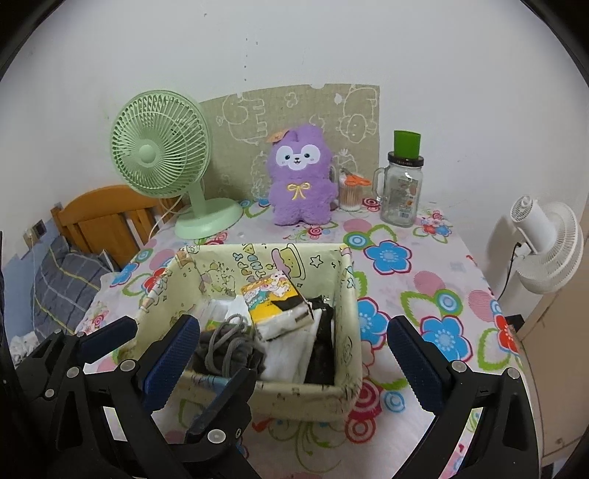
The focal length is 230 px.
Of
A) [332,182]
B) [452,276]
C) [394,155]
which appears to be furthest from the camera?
[332,182]

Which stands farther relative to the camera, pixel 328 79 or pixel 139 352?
pixel 328 79

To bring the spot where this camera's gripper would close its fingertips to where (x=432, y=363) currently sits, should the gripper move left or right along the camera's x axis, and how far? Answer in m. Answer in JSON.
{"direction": "right", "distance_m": 0.052}

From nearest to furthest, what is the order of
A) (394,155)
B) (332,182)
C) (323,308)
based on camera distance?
(323,308), (394,155), (332,182)

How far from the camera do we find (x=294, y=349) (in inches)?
7.15

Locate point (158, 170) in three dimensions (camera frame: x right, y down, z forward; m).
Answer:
(-0.238, -0.144, 0.331)

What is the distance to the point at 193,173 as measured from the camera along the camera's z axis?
0.37 meters

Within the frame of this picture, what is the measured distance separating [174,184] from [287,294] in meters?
0.32

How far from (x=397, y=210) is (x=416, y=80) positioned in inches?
12.90

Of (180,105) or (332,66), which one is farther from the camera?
(332,66)

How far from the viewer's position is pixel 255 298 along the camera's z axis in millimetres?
205

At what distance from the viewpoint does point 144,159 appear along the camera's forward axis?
1.015 ft

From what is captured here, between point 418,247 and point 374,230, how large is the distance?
0.309ft

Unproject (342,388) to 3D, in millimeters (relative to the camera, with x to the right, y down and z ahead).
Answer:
(30, 82, 118)

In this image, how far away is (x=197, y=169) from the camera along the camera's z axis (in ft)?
1.21

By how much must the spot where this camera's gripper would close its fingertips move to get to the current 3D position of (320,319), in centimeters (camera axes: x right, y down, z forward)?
(2.5, 2.9, 8.4)

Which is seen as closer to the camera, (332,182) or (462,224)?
(332,182)

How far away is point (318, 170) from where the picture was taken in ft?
1.42

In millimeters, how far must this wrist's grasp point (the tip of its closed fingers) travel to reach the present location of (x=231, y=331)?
81

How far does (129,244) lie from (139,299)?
0.58 metres

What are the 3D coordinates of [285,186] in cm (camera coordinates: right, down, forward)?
(-1.4, -13.0, 43.6)

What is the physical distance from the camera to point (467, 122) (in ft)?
1.23

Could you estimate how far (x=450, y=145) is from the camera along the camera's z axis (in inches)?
16.80

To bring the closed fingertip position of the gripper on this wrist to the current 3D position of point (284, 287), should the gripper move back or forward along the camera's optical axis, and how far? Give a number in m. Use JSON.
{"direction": "forward", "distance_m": 0.085}

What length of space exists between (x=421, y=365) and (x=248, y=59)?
0.60 metres

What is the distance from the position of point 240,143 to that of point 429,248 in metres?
0.49

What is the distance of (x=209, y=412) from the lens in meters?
0.07
